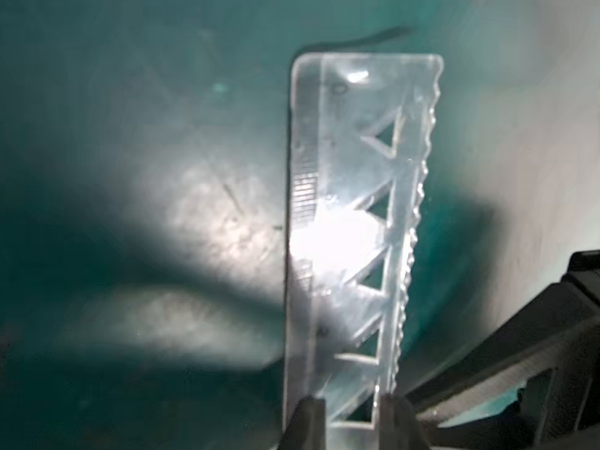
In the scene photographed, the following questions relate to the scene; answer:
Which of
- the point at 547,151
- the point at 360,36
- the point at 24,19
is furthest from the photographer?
the point at 547,151

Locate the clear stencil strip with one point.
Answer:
(358, 214)

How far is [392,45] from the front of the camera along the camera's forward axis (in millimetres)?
73

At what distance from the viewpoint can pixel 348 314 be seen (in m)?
0.089

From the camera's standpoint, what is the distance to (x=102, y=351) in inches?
2.52

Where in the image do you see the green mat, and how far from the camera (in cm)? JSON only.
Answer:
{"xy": [24, 148], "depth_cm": 4.9}

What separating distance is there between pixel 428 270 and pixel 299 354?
0.141ft

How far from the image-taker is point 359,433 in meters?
0.101

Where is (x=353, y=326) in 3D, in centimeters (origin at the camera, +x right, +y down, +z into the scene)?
(1.2, 2.0, 9.0)

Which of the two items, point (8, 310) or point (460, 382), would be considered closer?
point (8, 310)

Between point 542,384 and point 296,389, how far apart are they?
81 mm

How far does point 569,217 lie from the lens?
165 mm

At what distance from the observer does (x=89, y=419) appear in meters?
0.067

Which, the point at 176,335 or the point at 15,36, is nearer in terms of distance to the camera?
the point at 15,36

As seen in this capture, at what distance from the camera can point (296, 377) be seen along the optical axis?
0.090 metres

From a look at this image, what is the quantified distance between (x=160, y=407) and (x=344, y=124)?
0.054m

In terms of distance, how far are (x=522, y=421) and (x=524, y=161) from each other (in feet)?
0.262

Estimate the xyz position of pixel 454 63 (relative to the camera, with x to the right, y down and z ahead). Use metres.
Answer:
(0.034, -0.033, 0.085)

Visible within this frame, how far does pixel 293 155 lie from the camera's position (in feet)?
0.227
